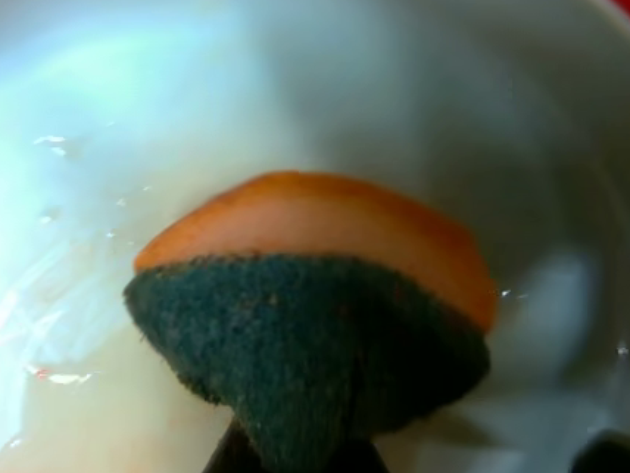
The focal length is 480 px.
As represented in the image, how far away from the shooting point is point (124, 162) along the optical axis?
0.078 meters

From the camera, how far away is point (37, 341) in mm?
87

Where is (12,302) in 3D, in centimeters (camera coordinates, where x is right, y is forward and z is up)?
(-5.4, 8.3, -1.2)

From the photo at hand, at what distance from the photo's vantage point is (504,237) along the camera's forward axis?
3.40 inches

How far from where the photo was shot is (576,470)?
0.103 m

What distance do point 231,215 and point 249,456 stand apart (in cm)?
3.6

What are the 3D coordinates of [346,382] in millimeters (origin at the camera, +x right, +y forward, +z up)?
(4, 69, -21)

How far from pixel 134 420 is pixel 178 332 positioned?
0.113 feet

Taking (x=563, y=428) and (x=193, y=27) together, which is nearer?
(x=193, y=27)

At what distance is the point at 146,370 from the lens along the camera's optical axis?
0.299 feet

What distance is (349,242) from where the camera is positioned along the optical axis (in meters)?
0.072

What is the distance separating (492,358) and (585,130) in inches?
1.77

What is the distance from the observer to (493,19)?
0.231ft

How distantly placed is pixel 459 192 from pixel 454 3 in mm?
30

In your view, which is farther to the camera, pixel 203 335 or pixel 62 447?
pixel 62 447

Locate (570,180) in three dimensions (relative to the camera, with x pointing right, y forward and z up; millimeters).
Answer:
(43, 81, 9)

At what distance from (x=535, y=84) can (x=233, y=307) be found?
57 mm

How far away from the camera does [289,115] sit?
0.250 feet

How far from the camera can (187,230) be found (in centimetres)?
7.7

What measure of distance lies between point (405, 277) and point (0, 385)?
0.255ft
